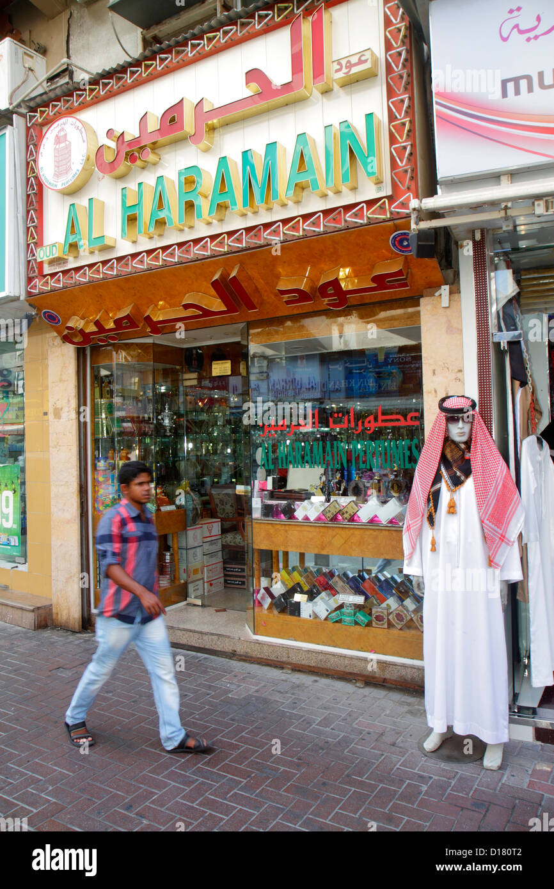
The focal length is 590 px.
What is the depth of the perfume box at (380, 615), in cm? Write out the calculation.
Edges: (379, 605), (379, 628)
Physical size ≈ 19.5 cm
Size in pixels = 628 − 605 = 23 px
Distance = focal length × physical size / size in pixels = 590 × 19.5 / 23 = 500.2 cm
